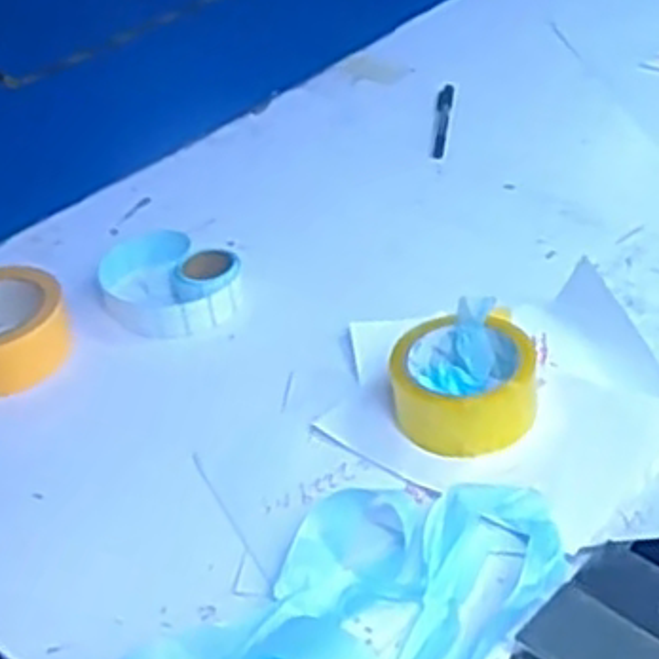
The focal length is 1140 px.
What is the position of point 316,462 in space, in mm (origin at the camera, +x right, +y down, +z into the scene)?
(-9, 89, 779)

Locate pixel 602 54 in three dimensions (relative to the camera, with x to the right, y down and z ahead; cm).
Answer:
(29.7, -29.9, 121.0)

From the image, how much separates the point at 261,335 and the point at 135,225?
0.215 meters

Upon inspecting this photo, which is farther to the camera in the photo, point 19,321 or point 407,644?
point 19,321

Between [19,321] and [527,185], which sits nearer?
[19,321]

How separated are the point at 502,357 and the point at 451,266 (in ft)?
0.509

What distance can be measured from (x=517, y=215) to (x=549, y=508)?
34.7 centimetres

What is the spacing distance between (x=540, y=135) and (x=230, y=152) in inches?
12.12

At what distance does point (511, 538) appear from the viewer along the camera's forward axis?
2.258 ft

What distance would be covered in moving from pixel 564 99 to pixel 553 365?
40.7cm

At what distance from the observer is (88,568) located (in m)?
0.733

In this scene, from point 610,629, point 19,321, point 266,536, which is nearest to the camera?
point 610,629

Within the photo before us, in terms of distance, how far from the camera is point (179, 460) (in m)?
0.804

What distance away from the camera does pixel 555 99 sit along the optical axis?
113.6 centimetres

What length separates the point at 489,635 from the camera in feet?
2.103

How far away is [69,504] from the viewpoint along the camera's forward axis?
2.578 ft

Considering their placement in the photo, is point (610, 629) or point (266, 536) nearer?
point (610, 629)

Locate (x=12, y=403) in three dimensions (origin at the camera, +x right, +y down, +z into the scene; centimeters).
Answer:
(-24.1, 5.5, 88.2)

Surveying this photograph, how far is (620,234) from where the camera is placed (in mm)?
950

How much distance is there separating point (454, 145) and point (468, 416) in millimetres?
411

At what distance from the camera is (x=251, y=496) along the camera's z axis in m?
0.761

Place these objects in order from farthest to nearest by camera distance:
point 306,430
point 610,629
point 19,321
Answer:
point 19,321 > point 306,430 > point 610,629

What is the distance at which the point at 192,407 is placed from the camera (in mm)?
844
